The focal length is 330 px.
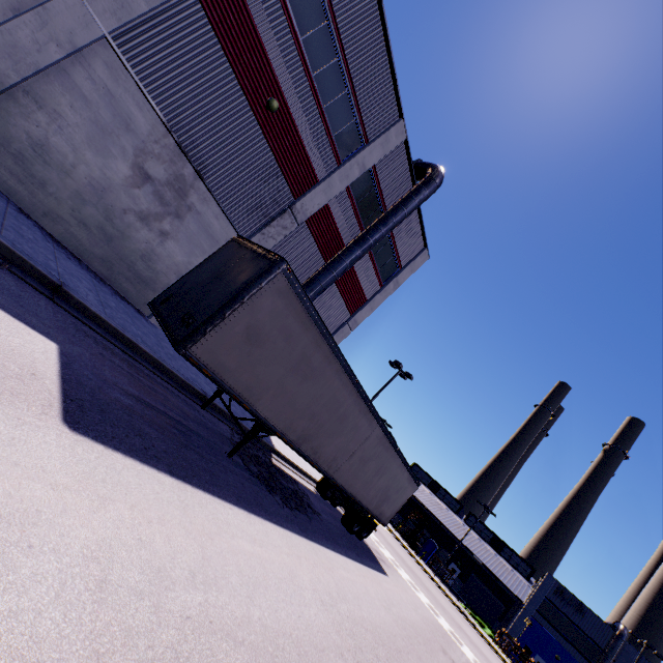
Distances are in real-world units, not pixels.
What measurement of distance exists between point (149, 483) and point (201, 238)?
1054 cm

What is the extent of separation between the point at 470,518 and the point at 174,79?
6551 cm

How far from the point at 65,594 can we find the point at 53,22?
40.8ft

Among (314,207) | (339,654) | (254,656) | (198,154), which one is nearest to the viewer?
(254,656)

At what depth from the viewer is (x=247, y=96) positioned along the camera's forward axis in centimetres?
1188

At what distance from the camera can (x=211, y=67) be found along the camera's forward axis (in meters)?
10.9

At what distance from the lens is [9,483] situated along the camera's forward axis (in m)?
2.81

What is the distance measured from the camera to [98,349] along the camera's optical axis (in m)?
6.89

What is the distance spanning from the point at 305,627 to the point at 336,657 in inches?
28.2

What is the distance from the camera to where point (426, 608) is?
1633 centimetres

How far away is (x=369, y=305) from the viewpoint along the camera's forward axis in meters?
20.8

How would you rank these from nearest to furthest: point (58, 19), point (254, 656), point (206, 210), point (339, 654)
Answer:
point (254, 656) → point (339, 654) → point (58, 19) → point (206, 210)

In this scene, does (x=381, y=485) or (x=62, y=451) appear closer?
(x=62, y=451)

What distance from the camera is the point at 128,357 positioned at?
26.6 feet

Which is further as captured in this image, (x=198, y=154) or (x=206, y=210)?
(x=206, y=210)

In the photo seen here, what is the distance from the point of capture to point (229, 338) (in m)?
6.98

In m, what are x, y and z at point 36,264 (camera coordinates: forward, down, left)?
(6.77, -1.36, 6.02)

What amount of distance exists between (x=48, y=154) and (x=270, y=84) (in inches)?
300

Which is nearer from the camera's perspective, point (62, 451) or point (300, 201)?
point (62, 451)

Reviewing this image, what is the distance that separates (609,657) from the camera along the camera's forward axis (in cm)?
3394

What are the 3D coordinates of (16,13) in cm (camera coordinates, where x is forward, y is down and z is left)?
(807, -773, 768)

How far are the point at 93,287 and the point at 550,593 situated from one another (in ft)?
179

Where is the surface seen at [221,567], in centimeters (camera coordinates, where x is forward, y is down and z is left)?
(444, 315, 148)
